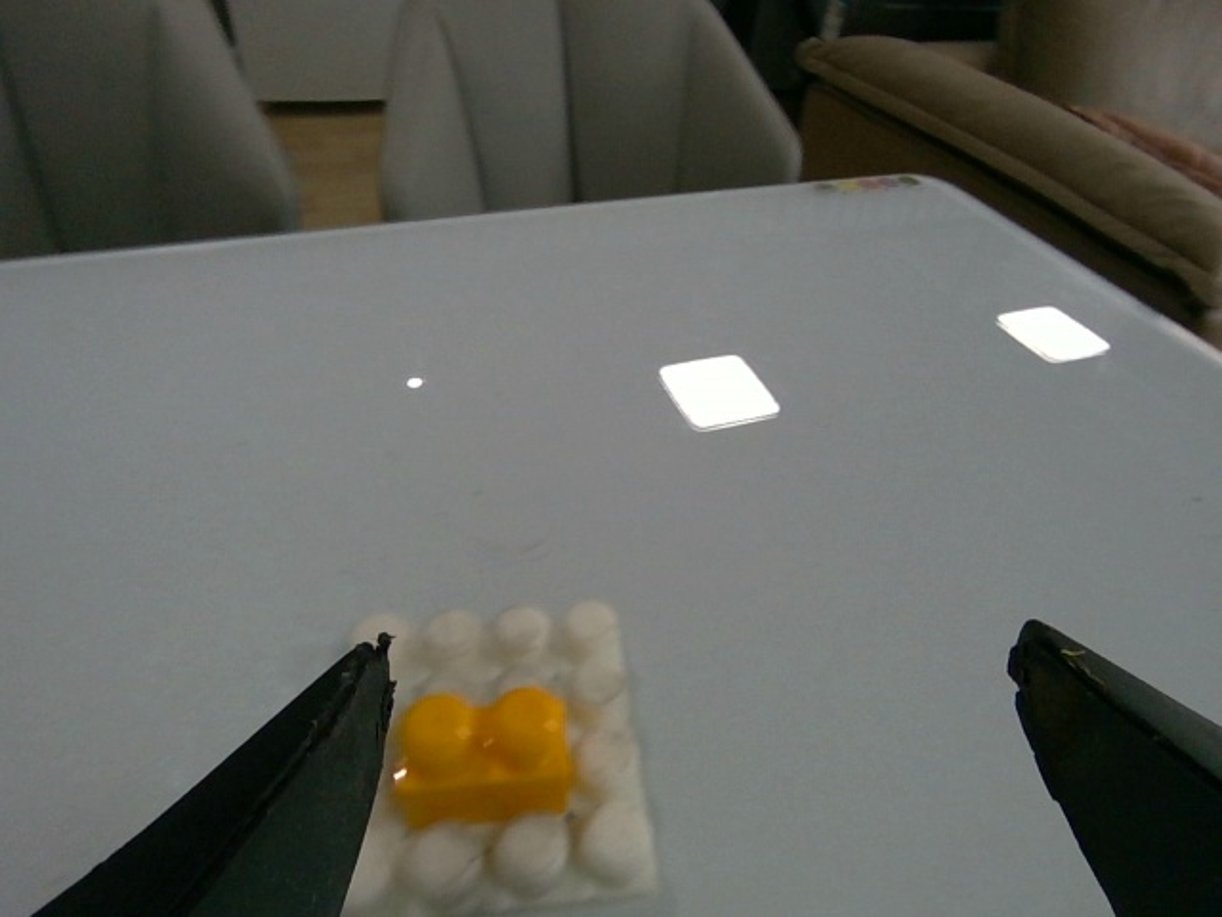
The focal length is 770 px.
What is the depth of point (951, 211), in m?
0.837
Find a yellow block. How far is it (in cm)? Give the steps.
Pixel: (484, 753)
Endpoints: (397, 765), (570, 751)
Size in the image = √((570 - 397)² + (765 - 751)²) = 174 px
Real size ≈ 5.8 cm
Distance = focal length × real size / size in the image = 770 × 5.8 / 174 = 25.7 cm
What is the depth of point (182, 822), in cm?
6.8
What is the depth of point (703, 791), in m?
0.307
